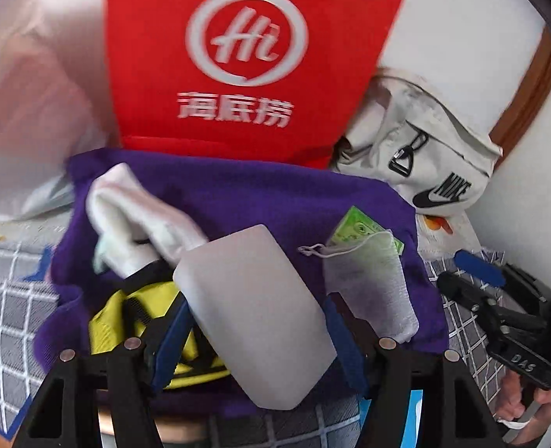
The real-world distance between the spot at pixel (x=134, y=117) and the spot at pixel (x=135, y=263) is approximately 5.4 inches.
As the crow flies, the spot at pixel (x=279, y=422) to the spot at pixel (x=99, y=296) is 6.7 inches.
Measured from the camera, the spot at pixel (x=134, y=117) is 6.8 inches away.
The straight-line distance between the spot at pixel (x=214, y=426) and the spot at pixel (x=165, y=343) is 4.6 inches.
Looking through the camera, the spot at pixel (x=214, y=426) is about 4.8 inches away.
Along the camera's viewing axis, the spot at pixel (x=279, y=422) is 5.4 inches out.
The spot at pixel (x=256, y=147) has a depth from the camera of 8.8 inches.
